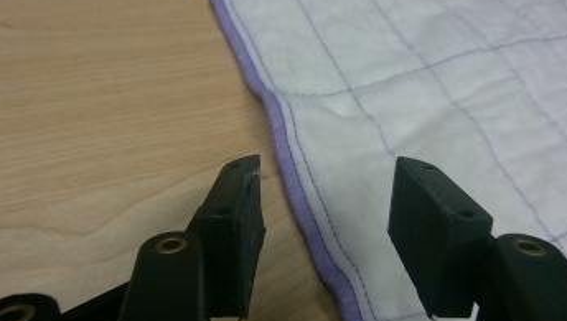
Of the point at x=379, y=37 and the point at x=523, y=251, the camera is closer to the point at x=523, y=251.
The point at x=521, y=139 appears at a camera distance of 0.160 metres.
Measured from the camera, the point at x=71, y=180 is 0.123 metres away.
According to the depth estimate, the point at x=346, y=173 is 0.139 metres from the camera.
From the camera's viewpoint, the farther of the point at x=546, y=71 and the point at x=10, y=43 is the point at x=546, y=71.
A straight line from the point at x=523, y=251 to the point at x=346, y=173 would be 0.078 metres long.
